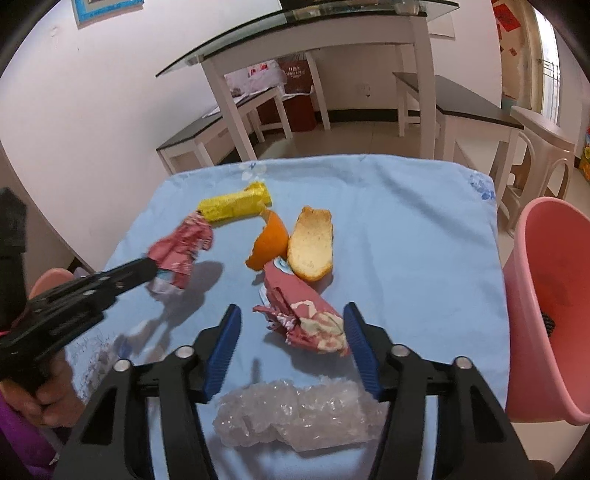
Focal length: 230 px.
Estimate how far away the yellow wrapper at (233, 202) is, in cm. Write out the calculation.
Actual size ~ 3.1 cm
Edges: (230, 193), (239, 218)
Apparent size = sqrt((239 - 230)**2 + (218 - 193)**2) = 27 px
Depth = focal length * actual size / apparent size = 230 * 3.1 / 27 = 26.4 cm
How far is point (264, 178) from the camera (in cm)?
28.6
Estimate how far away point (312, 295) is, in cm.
13.5
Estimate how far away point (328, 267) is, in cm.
16.9
